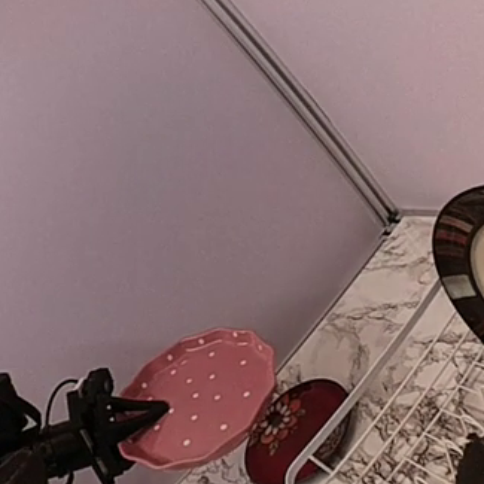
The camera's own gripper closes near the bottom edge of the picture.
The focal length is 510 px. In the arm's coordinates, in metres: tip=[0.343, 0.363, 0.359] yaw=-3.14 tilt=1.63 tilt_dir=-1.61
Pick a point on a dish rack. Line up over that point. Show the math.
Dish rack: at (383, 483)
Spot straight below the gripper: below the image
Gap right in the image ≈ -0.102 m
Gap up in the image ≈ 0.261 m
Image right, in the arm's axes = (cos(yaw), sin(yaw)) = (cos(-3.14), sin(-3.14)) = (-1.000, -0.002)
Image up, in the arm's axes = (-sin(yaw), cos(yaw)) = (0.002, -1.000)
Move = gap right × image right + gap up × image up = -0.102 × (-1.000, -0.002) + 0.261 × (0.002, -1.000) = (0.103, -0.261) m
Goal = tip + move = (0.343, 0.363) + (0.103, -0.261) = (0.446, 0.102) m
Distance to move = √(0.103² + (-0.261)²) = 0.281 m
Lined up before moving (within 0.02 m)? 0.281 ≥ 0.02, so no
